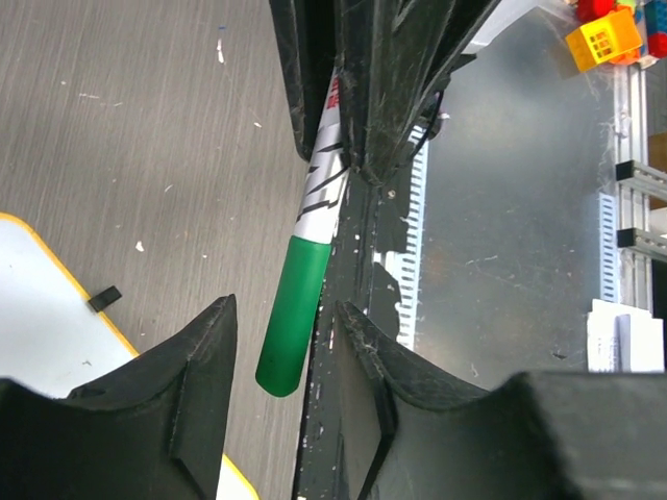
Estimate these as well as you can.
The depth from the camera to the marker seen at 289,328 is 12 centimetres.
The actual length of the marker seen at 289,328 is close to 7 centimetres.
